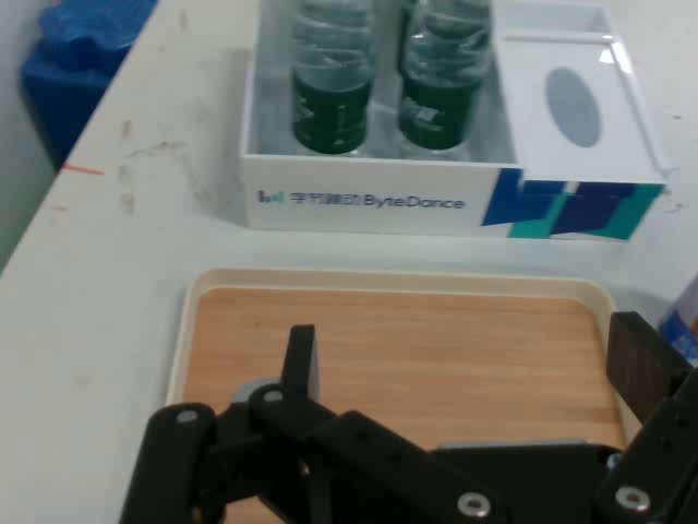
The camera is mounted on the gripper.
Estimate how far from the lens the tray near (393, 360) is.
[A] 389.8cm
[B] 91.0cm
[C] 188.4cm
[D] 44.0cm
D
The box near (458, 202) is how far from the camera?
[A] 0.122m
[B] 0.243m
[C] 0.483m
C
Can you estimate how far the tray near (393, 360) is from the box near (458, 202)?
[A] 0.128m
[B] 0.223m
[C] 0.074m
A
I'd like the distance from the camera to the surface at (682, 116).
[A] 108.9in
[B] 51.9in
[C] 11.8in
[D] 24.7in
D
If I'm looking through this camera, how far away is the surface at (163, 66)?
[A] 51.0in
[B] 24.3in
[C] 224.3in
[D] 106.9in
B
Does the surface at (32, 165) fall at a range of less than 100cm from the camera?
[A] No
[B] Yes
B
